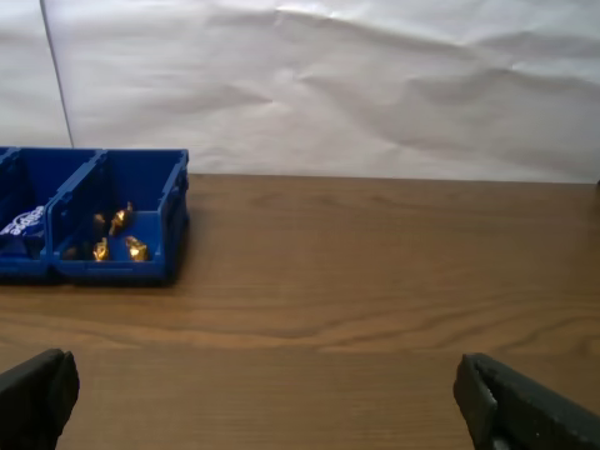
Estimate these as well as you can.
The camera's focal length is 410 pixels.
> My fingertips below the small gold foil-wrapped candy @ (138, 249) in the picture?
Yes
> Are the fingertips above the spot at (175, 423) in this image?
Yes
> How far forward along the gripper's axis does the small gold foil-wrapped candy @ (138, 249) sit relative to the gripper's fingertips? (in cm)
27.7 cm
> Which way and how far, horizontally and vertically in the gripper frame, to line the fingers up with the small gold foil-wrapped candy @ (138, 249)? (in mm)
Left 139 mm, down 140 mm
